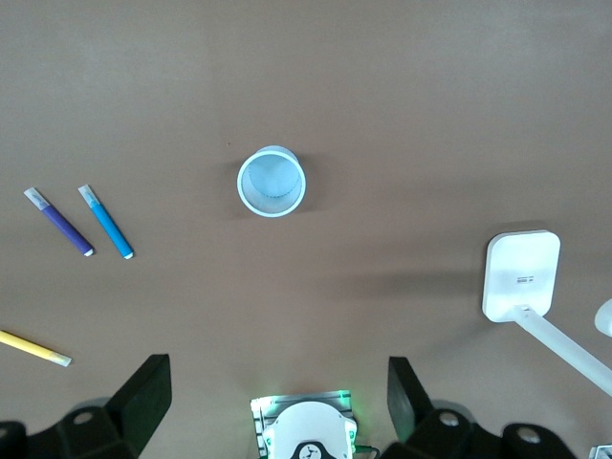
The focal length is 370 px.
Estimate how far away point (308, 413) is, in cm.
69.4
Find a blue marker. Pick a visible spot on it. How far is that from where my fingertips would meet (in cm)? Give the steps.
Where the fingertips would meet: at (283, 365), depth ≈ 16.4 cm
Blue marker: at (88, 195), depth ≈ 57.7 cm
Forward = object depth - fingertip depth = 57.7 - 16.4 = 41.3 cm
Right of the fingertips ≈ -33.5 cm
Down from the fingertips ≈ -11.5 cm
Distance = √(forward² + right² + down²) = √(41.3² + (-33.5)² + (-11.5)²) = 54.4 cm
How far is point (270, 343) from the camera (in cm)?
68.3
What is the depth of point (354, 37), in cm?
52.4
